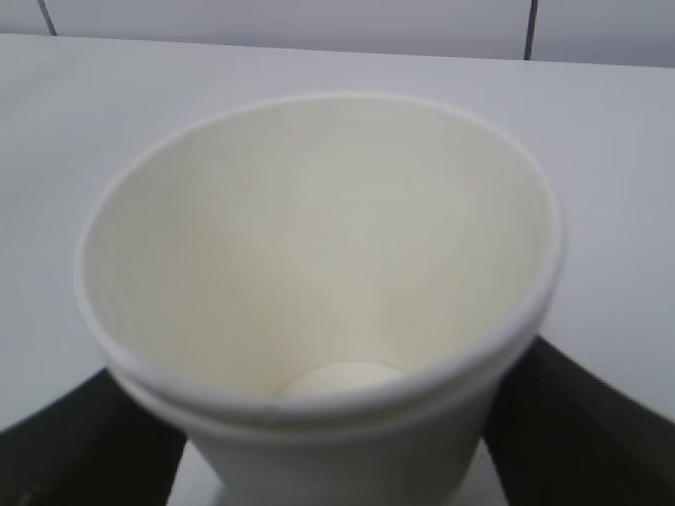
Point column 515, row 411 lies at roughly 0.10m from the camera.
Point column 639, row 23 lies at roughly 0.31m from the camera.
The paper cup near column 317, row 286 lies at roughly 0.14m from the camera.
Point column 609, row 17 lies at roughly 0.31m from the camera.
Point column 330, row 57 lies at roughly 0.36m from the camera.
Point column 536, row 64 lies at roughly 0.32m from the camera.
